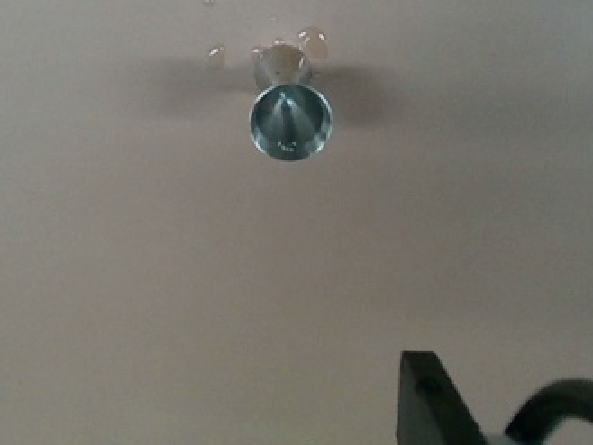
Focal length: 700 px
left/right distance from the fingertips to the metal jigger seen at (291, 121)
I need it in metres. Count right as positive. +0.042
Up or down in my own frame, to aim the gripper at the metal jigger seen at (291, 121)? up
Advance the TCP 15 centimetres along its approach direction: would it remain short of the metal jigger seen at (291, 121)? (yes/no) Yes
